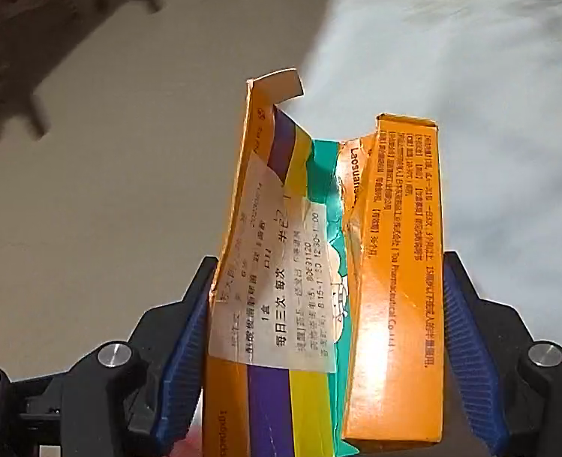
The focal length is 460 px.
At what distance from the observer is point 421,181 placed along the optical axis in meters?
0.123

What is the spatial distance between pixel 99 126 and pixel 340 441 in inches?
53.93

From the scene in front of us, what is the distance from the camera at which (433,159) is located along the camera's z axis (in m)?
0.127

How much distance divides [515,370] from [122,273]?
3.363 ft

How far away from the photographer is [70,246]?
3.456ft

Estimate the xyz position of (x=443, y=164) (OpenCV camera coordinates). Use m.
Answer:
(0.085, -0.032, 0.229)

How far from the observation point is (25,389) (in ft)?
0.251

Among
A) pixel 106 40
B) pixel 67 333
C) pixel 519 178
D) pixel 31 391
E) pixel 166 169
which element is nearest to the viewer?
pixel 31 391

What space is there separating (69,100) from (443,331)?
1546mm

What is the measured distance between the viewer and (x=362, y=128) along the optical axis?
0.245 meters

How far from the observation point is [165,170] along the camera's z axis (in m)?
1.190

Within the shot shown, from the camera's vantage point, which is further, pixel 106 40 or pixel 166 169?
pixel 106 40

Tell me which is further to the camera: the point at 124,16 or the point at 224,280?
the point at 124,16

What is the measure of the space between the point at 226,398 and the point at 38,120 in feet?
4.716

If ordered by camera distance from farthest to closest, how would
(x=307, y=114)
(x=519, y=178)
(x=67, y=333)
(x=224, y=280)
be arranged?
(x=67, y=333) → (x=307, y=114) → (x=519, y=178) → (x=224, y=280)

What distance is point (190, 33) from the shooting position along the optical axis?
5.232 feet

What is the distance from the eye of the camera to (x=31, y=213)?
1113mm

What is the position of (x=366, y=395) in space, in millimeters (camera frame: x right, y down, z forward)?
(18, 37, 96)

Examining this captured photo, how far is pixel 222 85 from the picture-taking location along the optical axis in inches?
55.09

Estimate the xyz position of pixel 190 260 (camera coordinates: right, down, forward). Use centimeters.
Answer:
(-20.3, 7.6, 103.0)

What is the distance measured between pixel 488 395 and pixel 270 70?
57.87 inches

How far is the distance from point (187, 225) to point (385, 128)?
3.233 ft

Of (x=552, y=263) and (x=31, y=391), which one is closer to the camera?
(x=31, y=391)
